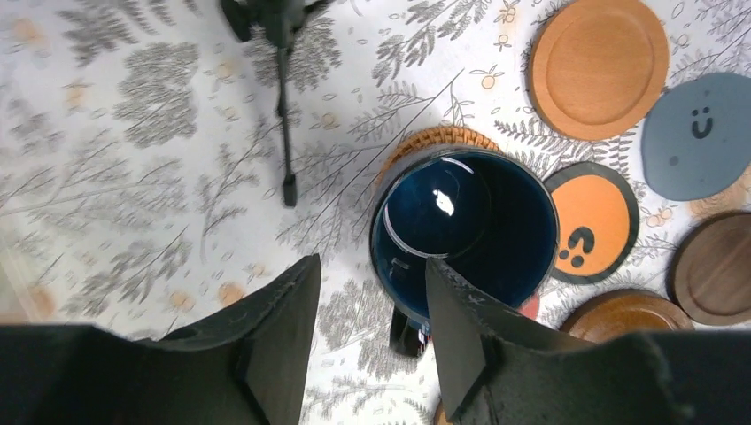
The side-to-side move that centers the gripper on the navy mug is 6.0 cm to the right.
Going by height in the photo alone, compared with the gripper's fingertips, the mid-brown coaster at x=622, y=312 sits lower.
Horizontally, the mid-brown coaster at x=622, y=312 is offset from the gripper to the right.
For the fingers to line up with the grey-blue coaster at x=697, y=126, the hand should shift 22.2 cm to the right.
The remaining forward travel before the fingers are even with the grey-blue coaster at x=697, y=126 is 13.3 cm.
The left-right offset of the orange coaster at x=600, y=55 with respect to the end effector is 14.5 cm to the right.
